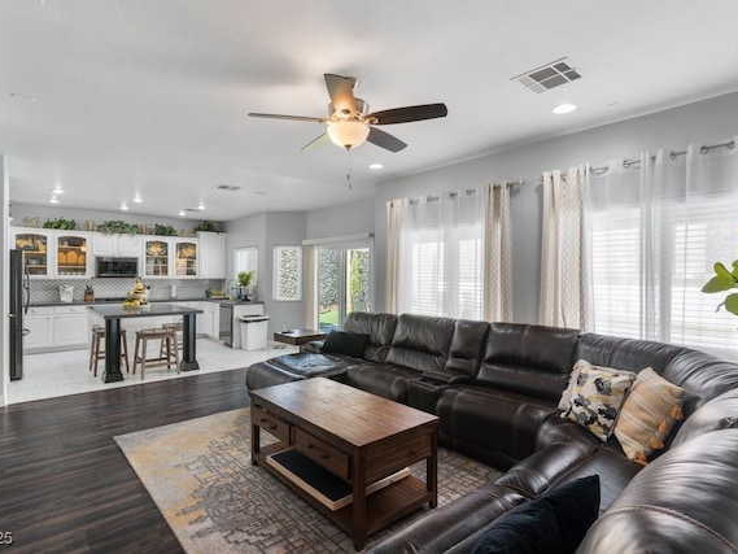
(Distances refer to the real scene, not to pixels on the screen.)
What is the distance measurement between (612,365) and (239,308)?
20.9ft

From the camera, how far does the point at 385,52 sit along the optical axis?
2.32 metres

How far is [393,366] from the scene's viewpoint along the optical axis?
4.22 meters

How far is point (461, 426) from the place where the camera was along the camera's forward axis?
10.2ft

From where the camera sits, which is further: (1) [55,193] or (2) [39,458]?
(1) [55,193]

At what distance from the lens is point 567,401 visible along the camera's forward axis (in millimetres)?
2793

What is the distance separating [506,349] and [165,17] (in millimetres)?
3319

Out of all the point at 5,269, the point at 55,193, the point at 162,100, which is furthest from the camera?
the point at 55,193

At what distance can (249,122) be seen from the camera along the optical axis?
133 inches

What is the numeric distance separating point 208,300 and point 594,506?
8.59 metres

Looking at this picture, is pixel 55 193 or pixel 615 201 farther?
pixel 55 193

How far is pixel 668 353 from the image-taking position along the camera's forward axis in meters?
2.71

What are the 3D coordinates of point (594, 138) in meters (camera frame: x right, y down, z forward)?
(1.94, -1.20, 3.58)

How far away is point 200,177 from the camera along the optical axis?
5.24 meters

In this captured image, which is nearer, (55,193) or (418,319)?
(418,319)

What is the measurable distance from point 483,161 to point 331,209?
365cm

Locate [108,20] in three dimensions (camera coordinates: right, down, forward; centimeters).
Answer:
(-131, -128, 198)

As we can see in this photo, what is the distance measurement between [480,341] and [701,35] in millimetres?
2565

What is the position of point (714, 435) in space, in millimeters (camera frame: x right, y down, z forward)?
(902, 415, 1097)

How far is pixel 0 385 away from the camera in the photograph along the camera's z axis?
165 inches

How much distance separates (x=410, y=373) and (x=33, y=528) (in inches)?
114

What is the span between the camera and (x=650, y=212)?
10.5ft

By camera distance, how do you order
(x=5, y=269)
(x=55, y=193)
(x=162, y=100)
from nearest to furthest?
(x=162, y=100), (x=5, y=269), (x=55, y=193)
